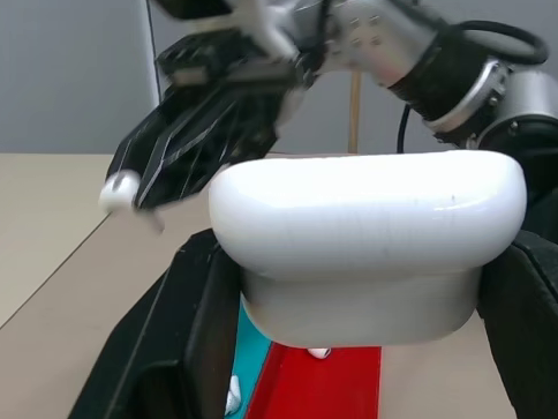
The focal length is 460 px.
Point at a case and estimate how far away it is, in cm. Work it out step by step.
Location: (367, 232)
Opposite edges: (229, 256), (510, 244)
Span in pixels = √((510 − 229)² + (256 − 244)²) = 281 px
True span ≈ 4.8 cm
Depth = focal length × true span / span in pixels = 460 × 4.8 / 281 = 7.9 cm
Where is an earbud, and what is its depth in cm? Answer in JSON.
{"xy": [119, 192], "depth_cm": 15.5}
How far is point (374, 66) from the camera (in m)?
0.286
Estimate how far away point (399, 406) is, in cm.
28.4
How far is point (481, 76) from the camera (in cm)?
29.0
